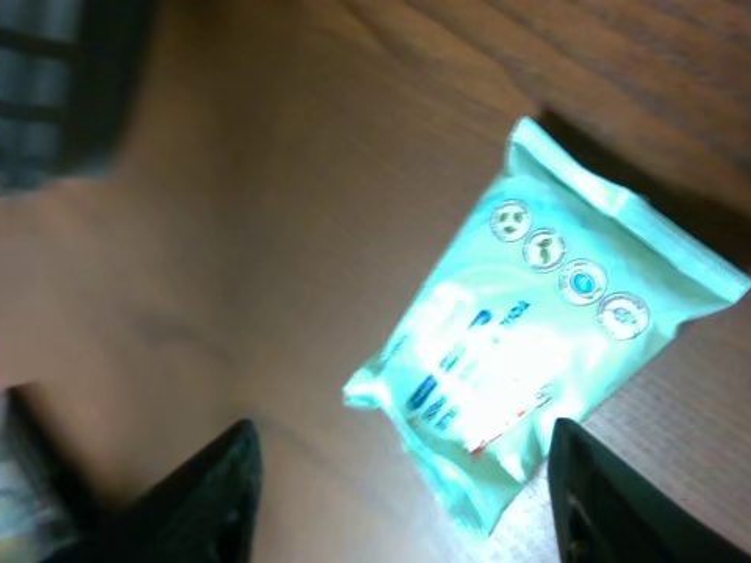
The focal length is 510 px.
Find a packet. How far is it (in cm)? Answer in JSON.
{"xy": [545, 319], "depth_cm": 15.9}
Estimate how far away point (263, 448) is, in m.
0.285
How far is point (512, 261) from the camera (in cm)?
16.6
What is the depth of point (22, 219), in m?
0.439
